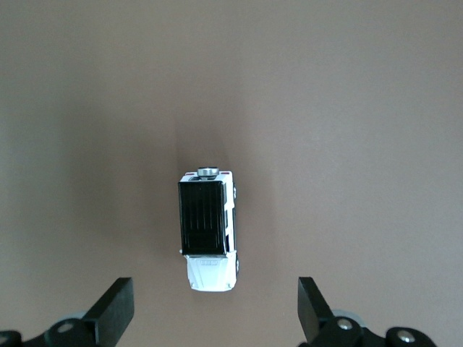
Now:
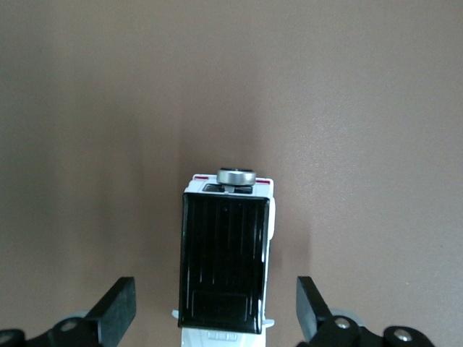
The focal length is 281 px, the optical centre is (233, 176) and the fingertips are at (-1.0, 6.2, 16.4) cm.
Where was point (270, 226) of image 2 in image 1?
[228, 197]
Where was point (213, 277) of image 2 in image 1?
[197, 226]
